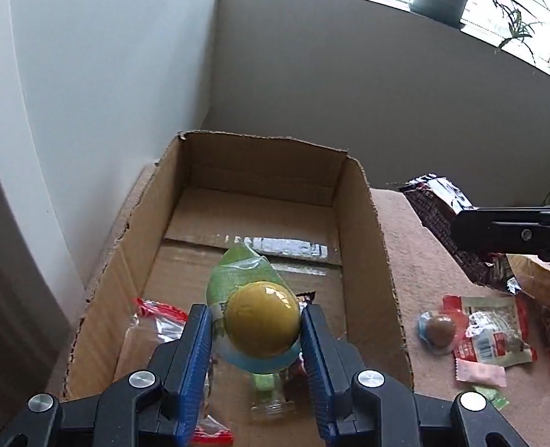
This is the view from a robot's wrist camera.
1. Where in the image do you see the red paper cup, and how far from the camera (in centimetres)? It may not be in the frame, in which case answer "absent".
absent
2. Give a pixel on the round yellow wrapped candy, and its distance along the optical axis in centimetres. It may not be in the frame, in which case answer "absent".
262,316, 11.3 cm
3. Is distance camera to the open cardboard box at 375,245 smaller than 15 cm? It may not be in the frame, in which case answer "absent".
no
